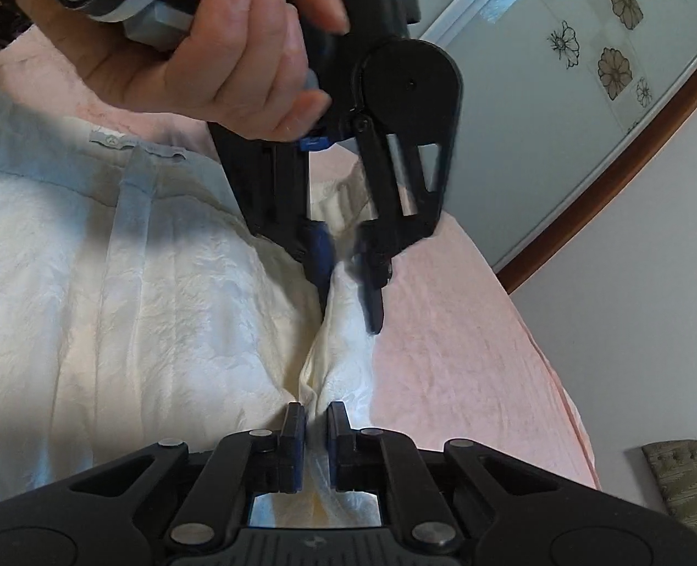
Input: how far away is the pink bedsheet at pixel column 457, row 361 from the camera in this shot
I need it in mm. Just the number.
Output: 410
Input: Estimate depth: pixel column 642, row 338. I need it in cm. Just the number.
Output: 110.8
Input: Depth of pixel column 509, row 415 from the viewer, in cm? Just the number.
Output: 40.6
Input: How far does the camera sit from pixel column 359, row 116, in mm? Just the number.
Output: 231
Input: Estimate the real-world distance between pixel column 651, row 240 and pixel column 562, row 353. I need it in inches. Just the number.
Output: 21.3
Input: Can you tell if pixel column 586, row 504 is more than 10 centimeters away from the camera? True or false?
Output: false
